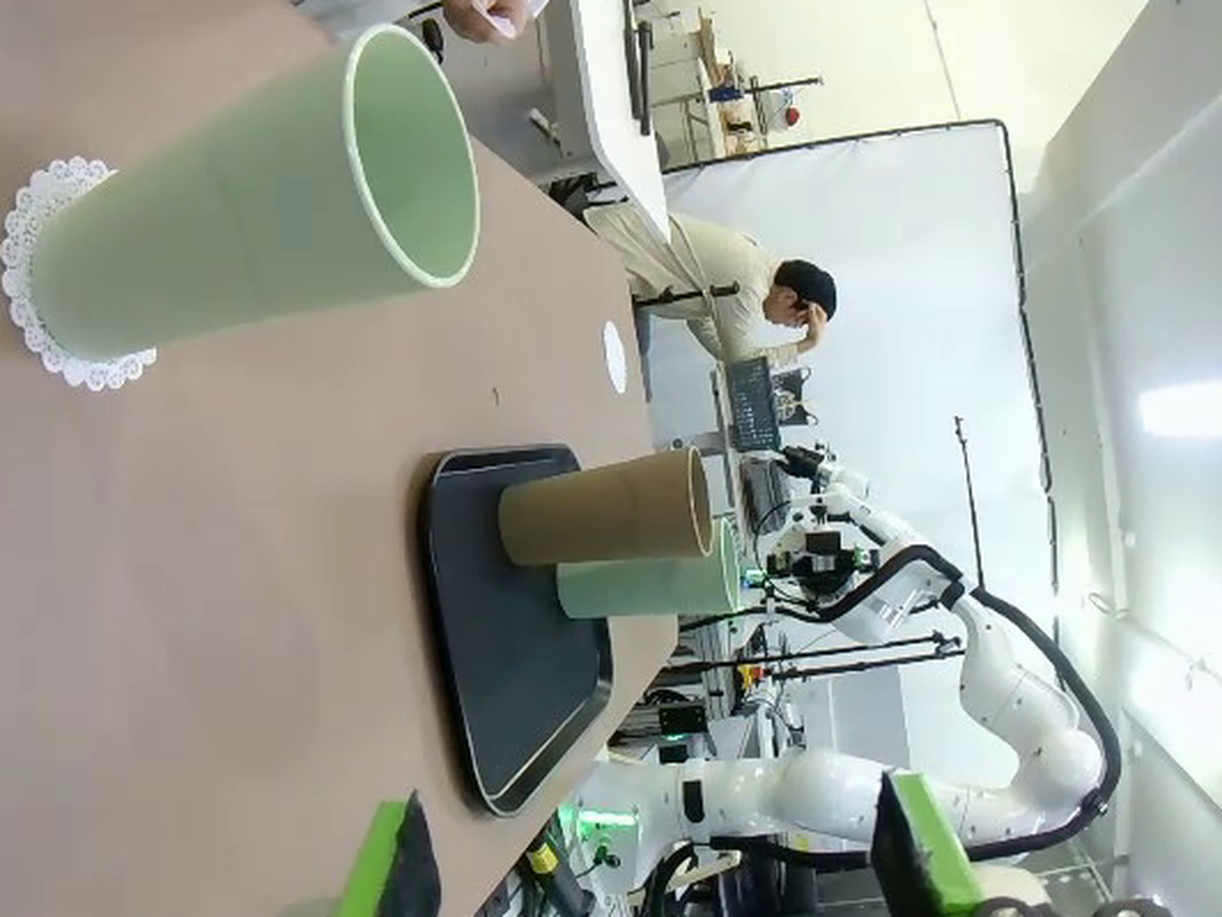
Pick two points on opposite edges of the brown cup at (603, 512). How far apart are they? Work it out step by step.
Physical size ≈ 6.9 cm
Opposite edges: (599, 467), (608, 558)
Size in pixels = √((608 − 599)² + (558 − 467)²) = 91 px
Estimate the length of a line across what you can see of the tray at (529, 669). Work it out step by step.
Physical size ≈ 26.3 cm
Opposite edges: (484, 448), (546, 778)
Size in pixels = √((546 − 484)² + (778 − 448)²) = 336 px
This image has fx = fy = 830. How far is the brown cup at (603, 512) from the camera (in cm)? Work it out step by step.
Depth = focal length × physical size / size in pixels = 830 × 6.9 / 91 = 62.9 cm
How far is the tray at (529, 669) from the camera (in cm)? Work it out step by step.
Depth = focal length × physical size / size in pixels = 830 × 26.3 / 336 = 65.0 cm
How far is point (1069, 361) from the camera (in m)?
3.844
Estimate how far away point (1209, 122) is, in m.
2.319
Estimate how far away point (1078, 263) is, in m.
3.741
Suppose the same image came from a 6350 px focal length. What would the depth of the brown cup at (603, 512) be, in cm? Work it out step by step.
Depth = focal length × physical size / size in pixels = 6350 × 6.9 / 91 = 481.5 cm
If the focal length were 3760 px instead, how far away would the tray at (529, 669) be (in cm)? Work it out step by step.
Depth = focal length × physical size / size in pixels = 3760 × 26.3 / 336 = 294.3 cm
